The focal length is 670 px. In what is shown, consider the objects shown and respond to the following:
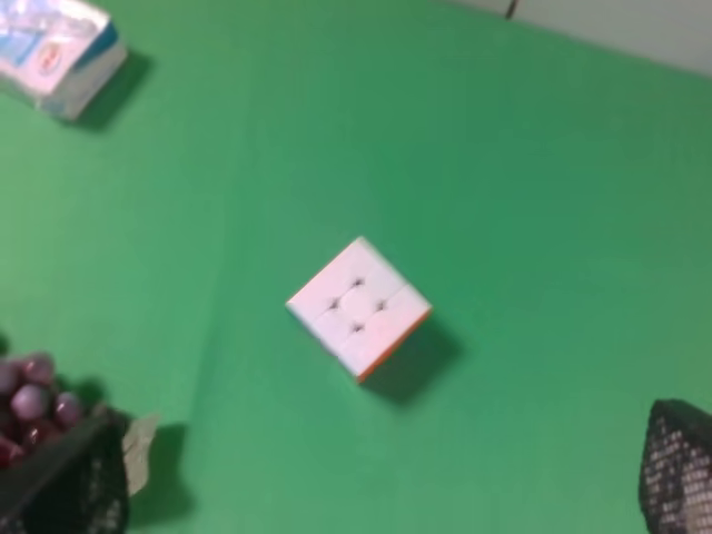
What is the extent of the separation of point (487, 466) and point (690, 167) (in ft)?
0.778

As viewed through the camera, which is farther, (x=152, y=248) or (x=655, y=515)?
(x=152, y=248)

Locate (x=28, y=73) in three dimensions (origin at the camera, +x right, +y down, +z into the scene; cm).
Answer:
(-19.5, -11.8, 40.5)

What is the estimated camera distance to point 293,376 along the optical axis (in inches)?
15.88

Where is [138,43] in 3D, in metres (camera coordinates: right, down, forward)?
(-0.146, -0.155, 0.460)

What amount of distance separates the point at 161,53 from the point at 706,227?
1.236 ft

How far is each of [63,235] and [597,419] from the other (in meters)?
0.345

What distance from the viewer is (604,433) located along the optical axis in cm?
39.8

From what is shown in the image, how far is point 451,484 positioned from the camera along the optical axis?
389mm

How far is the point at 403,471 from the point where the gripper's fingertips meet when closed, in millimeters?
285

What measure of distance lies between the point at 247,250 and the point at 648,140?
0.898ft

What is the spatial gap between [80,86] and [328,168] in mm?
164

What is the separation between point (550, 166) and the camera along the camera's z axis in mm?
443

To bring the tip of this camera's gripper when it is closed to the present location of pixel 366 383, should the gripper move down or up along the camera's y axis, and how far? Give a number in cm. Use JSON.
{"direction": "down", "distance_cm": 3.7}

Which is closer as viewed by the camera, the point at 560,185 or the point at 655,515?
the point at 655,515

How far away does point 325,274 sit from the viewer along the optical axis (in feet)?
1.189

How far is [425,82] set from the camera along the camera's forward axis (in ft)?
1.501

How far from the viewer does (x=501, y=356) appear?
40.9 centimetres

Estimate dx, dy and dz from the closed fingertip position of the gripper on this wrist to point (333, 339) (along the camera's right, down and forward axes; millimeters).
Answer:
(-15, 5, 233)

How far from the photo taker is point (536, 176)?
0.441 m

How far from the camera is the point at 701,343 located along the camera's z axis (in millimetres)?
413

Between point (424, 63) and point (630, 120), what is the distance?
0.143 meters

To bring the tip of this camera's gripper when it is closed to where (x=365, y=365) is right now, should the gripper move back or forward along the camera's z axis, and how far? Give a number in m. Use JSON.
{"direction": "forward", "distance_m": 0.230}

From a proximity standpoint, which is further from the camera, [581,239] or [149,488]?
[581,239]

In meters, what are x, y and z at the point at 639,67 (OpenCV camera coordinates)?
(0.195, -0.140, 0.463)

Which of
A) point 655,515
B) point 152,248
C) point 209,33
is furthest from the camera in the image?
point 209,33

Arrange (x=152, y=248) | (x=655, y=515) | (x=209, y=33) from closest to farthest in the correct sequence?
1. (x=655, y=515)
2. (x=152, y=248)
3. (x=209, y=33)
